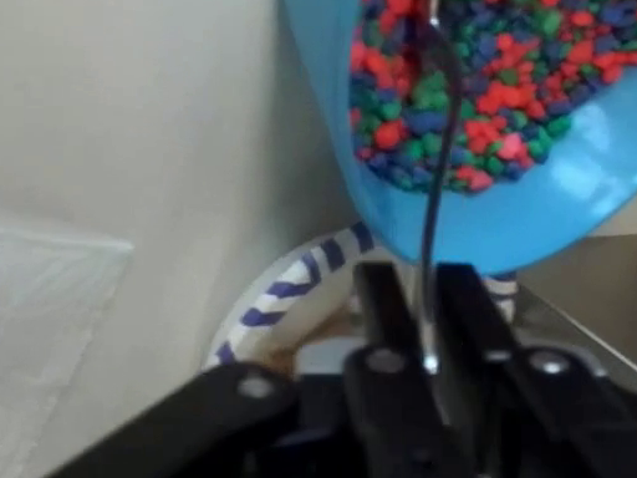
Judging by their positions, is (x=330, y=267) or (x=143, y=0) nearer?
(x=143, y=0)

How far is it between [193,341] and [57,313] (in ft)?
0.19

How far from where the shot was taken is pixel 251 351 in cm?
27.8

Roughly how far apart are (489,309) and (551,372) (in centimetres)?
2.4

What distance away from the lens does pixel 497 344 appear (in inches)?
5.47

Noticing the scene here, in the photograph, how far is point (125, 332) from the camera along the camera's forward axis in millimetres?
290

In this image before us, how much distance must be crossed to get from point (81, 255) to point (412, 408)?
0.17 meters

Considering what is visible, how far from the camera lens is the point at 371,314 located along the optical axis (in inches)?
5.86

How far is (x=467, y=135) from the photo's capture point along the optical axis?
0.28 metres

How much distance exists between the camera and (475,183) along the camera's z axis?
0.29 m

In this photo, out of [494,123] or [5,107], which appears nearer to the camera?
[5,107]

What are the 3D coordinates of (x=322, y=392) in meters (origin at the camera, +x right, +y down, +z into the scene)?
(0.000, 0.022, 0.129)

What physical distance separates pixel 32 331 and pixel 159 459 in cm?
17.6

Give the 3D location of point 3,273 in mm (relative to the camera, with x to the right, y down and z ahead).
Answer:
(-88, 10, 248)

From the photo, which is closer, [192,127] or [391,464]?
[391,464]

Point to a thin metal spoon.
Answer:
(449, 111)

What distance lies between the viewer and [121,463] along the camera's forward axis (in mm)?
102

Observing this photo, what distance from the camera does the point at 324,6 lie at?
205mm
